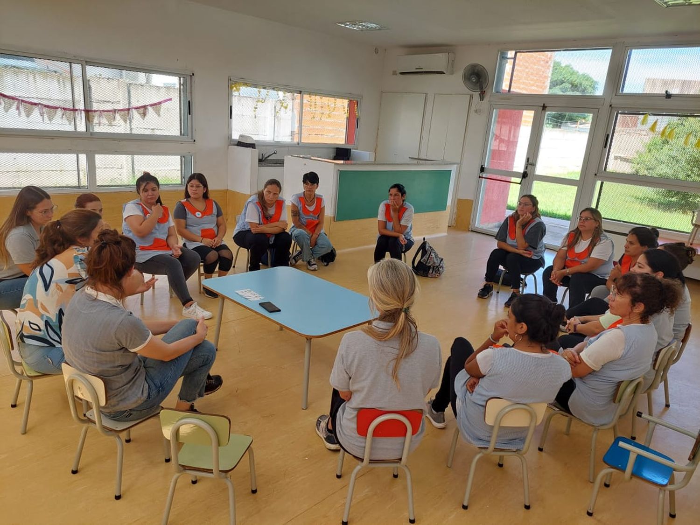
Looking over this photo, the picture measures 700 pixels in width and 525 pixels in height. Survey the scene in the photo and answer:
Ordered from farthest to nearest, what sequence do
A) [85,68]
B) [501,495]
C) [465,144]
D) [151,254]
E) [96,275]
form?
[465,144] → [85,68] → [151,254] → [501,495] → [96,275]

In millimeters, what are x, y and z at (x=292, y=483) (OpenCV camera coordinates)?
(-257, 993, 2162)

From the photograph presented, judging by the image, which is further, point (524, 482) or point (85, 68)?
point (85, 68)

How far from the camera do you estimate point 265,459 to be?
229 cm

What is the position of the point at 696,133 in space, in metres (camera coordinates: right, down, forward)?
(4.33, -1.62, 6.01)

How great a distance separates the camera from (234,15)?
682cm

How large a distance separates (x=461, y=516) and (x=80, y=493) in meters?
1.61

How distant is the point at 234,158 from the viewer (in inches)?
287

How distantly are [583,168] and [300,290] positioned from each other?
5.47 m

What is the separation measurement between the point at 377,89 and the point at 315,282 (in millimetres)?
6637

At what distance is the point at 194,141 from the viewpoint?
22.8 ft

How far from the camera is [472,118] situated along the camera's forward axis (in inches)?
313

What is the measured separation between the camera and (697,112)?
19.4ft

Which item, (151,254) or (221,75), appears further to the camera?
(221,75)

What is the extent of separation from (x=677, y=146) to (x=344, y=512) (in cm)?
649

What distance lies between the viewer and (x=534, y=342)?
190 centimetres

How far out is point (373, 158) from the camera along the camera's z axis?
893 cm

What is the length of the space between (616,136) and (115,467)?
703 centimetres

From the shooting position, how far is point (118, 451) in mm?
2006

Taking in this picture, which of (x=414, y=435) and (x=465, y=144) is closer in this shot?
(x=414, y=435)

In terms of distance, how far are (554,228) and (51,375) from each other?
23.2 feet

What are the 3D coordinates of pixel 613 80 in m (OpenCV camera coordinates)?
(3.55, -2.46, 6.47)

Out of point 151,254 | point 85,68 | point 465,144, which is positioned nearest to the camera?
point 151,254
